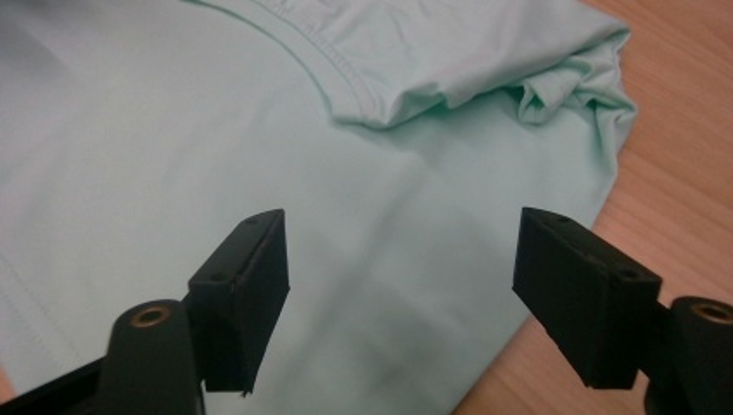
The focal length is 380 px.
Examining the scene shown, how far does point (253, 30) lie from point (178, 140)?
0.241 ft

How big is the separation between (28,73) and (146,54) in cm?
5.4

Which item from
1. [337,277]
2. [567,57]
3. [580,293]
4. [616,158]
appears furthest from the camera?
[567,57]

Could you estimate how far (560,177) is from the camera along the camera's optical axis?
0.160 metres

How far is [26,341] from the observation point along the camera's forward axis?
12.9 centimetres

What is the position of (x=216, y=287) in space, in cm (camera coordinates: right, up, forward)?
(-2.6, -1.4, 6.5)

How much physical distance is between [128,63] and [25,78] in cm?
4.7

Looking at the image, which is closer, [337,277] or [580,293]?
[580,293]

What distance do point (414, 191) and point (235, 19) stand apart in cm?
13.5

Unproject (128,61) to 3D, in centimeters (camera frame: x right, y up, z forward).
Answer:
(-11.7, 7.2, 18.5)

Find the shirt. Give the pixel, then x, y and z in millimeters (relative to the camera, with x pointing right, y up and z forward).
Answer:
[158, 130], at (-93, 34, 168)

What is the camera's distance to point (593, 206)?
15.6 cm

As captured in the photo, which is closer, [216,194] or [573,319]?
[573,319]

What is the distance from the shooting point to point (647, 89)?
18.4 cm

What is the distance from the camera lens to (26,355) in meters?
0.128

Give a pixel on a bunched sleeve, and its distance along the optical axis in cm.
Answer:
(484, 52), 18.8 cm

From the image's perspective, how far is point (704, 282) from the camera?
14.4 cm

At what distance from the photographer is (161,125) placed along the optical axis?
0.554 ft

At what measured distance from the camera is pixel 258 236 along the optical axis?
0.273 ft
